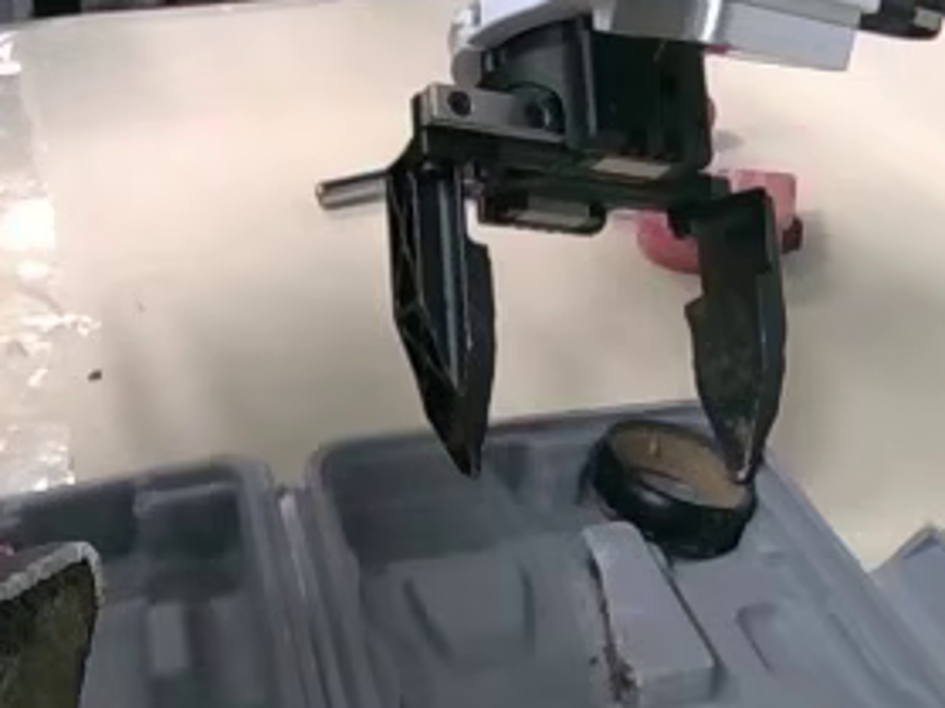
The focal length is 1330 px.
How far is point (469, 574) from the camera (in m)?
0.32
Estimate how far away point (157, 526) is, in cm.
33.0
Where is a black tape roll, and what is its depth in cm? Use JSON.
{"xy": [665, 479], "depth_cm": 32.4}
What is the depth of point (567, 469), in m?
0.34
